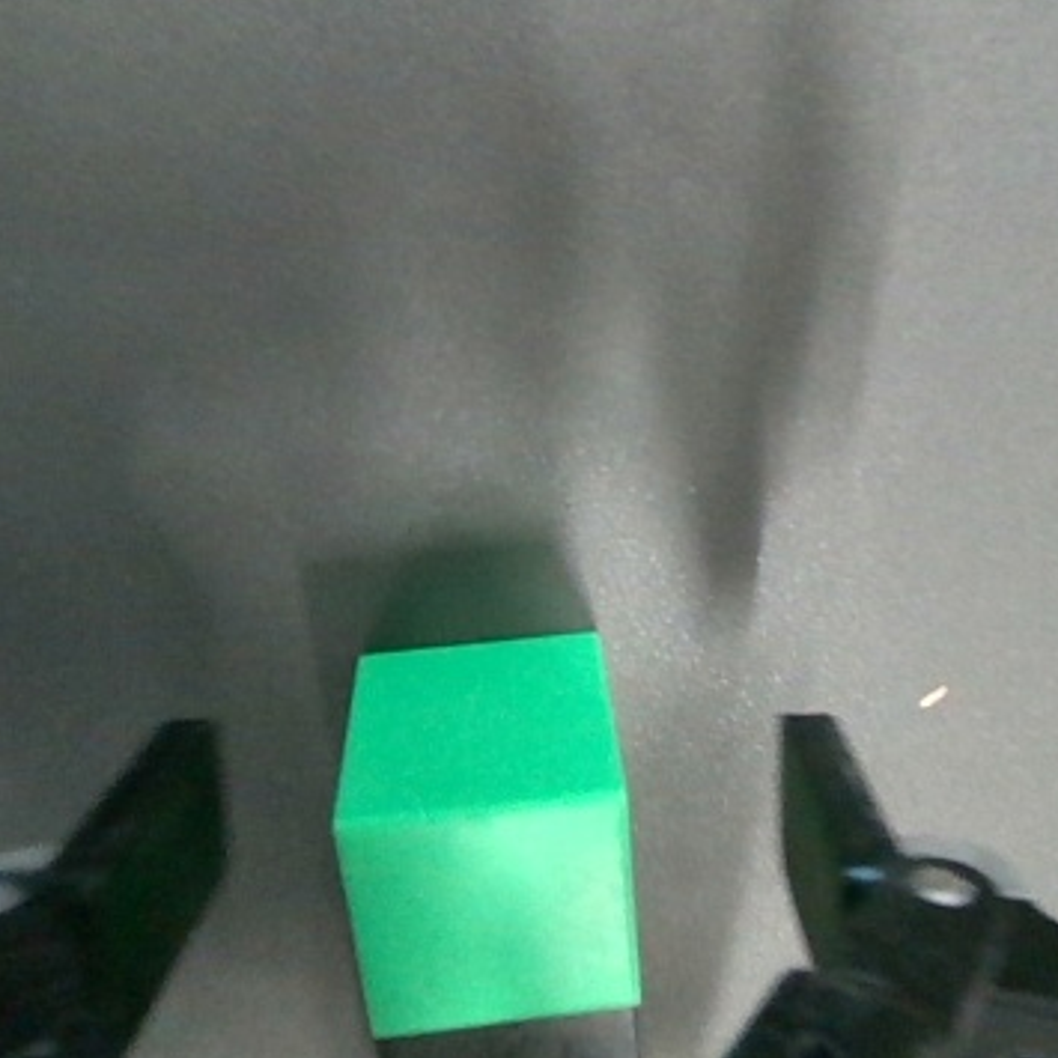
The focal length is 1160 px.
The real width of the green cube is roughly 34 millimeters.
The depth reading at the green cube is 135 millimeters.
